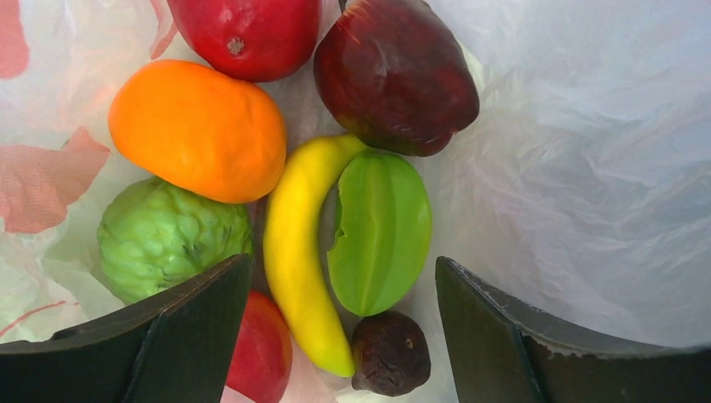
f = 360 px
Query: Starting your eye at the small yellow plastic banana located at (317, 163) in the image and moving it to the orange fruit located at (199, 126), does your gaze move left or right?
Options: right | left
Result: left
Query: Which arrow key, right or left, moves a cursor on this image from the orange fruit located at (199, 126) toward the small yellow plastic banana located at (317, 163)?
Options: right | left
Result: right
Query: From the middle of the image, which direction, left or right, should a sideways sweep go so that it reaches the border having never met the bag located at (568, 182)?
Options: left | right
Result: left
